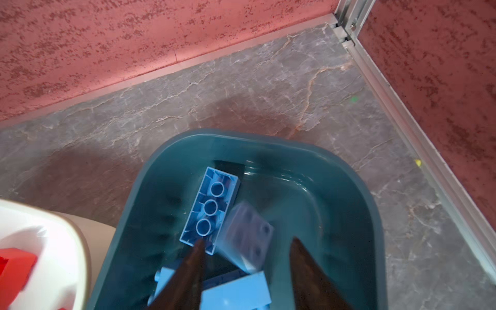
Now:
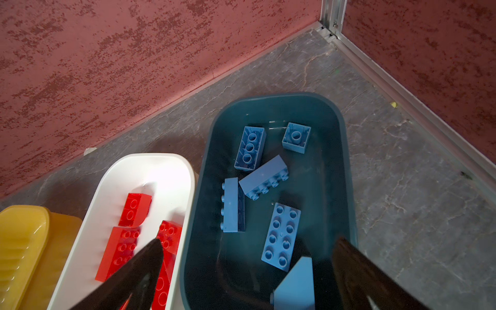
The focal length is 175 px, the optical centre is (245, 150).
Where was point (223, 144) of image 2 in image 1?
[163, 199]
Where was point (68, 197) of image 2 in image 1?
out of view
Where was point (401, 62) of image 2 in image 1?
[434, 103]
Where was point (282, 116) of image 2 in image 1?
[269, 165]
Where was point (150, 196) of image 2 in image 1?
[33, 255]
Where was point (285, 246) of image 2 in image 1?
out of view
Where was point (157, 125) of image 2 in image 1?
[73, 123]
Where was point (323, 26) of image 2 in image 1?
[338, 23]
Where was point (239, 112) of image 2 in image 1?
[199, 148]
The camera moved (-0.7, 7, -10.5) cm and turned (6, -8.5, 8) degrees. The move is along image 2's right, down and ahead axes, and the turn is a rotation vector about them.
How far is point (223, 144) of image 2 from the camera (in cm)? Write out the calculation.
In image 1: (163, 199)
Lens distortion: small
Corrected for the turn = (163, 199) rotated by (-6, 8.5, -8) degrees = (199, 225)
Parallax in y = 225 - 144 = 81 px
Pixels from centre = 225 - 150 = 75 px
Depth = (focal length * move down - pixels from centre * move ahead) / parallax = (175 * 7 - 75 * (-10.5)) / 81 = (1225 - (-787.5)) / 81 = 2012.5 / 81 = 24.8 cm
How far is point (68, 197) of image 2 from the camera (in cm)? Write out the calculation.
In image 1: out of view, so can't triangulate
Estimated depth ~ 36.1 cm
